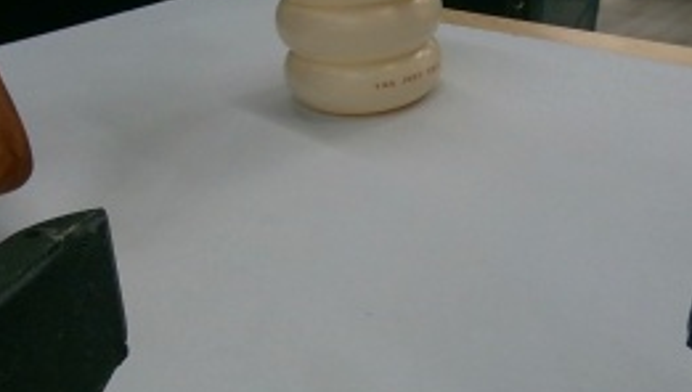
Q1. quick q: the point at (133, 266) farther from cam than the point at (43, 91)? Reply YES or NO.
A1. NO.

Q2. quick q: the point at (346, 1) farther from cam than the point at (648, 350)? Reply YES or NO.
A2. YES.

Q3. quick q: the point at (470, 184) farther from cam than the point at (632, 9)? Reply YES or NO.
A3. NO.

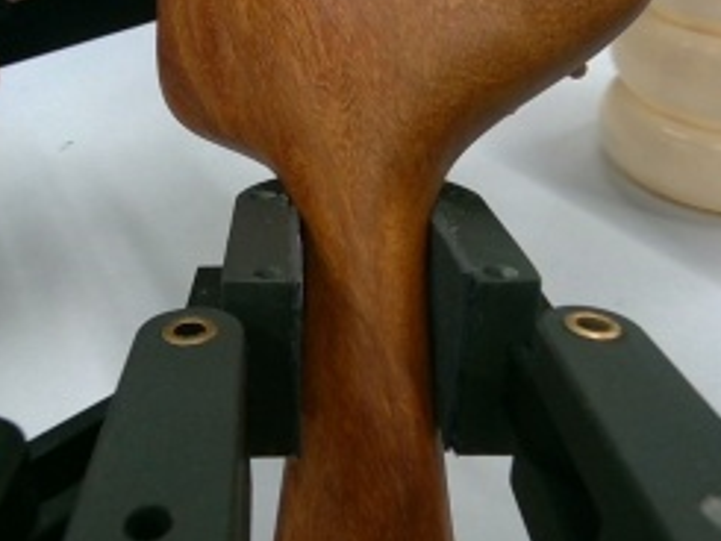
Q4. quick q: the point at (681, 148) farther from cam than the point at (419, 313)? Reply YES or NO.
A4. YES.

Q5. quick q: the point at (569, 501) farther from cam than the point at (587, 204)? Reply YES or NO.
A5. NO.

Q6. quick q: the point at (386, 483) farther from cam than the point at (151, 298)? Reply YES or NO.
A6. NO.

